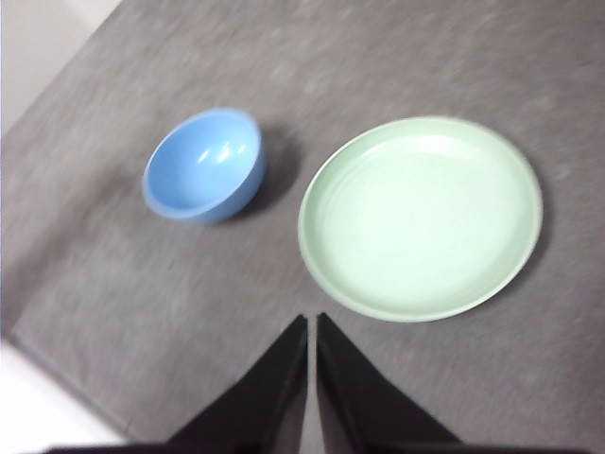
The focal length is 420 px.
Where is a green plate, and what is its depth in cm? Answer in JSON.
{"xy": [421, 215], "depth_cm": 38.4}
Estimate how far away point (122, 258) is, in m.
0.491
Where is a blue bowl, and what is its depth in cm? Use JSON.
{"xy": [204, 170], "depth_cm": 50.0}
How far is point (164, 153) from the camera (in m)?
0.480
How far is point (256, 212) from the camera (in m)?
0.458
